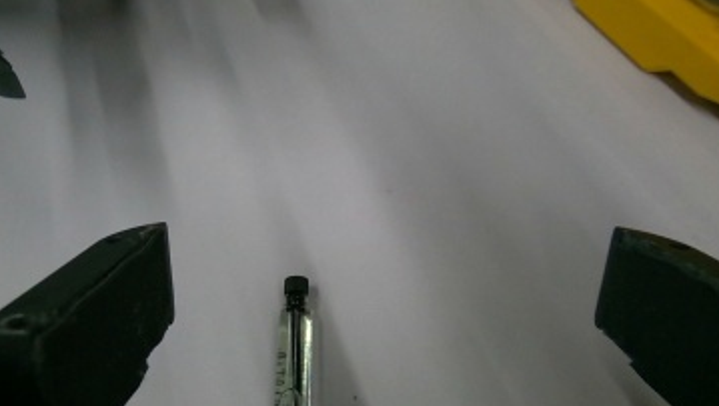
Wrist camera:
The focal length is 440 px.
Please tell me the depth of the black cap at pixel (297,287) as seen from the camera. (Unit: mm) 141 mm
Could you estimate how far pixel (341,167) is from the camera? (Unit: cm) 17.5 cm
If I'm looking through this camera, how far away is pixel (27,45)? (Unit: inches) 8.7 in
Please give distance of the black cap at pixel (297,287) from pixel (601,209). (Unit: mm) 112 mm
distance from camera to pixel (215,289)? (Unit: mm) 151 mm
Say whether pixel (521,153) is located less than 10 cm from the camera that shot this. no
